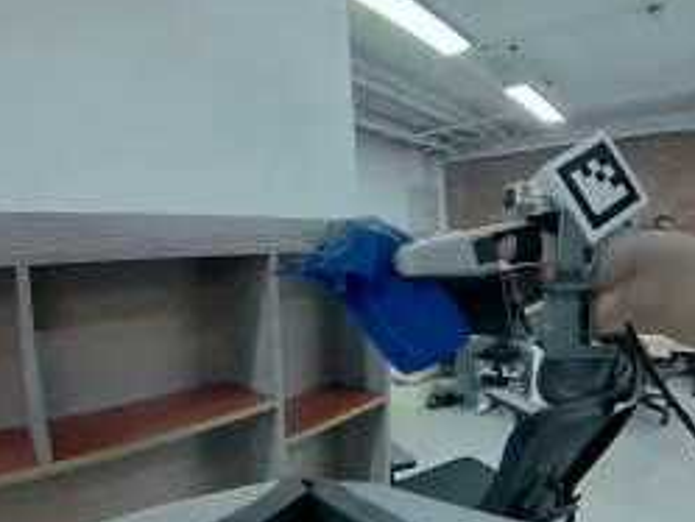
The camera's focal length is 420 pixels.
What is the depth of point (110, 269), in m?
0.54
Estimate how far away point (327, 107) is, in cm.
82.7
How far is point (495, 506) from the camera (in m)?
0.80
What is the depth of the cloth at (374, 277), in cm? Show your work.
Real size ≈ 13.1 cm
Endpoints: (330, 237), (456, 352)
Size in the image = √((456 - 330)² + (352 - 237)²) = 171 px
Distance from the camera = focal length × real size / size in the image = 420 × 13.1 / 171 = 32.2 cm
